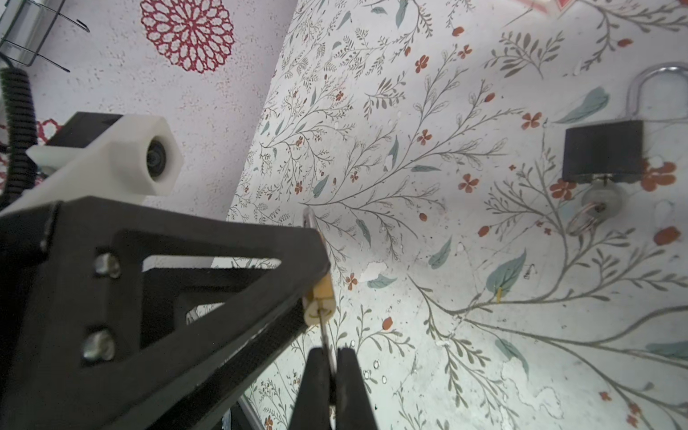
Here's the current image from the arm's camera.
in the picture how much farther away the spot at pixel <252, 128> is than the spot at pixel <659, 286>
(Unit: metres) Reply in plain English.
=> The spot at pixel <252, 128> is farther by 0.523 metres.
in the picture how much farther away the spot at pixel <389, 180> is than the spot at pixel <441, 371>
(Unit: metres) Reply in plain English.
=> The spot at pixel <389, 180> is farther by 0.078 metres.
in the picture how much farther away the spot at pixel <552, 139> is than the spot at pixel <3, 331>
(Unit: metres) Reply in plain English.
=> The spot at pixel <552, 139> is farther by 0.118 metres.
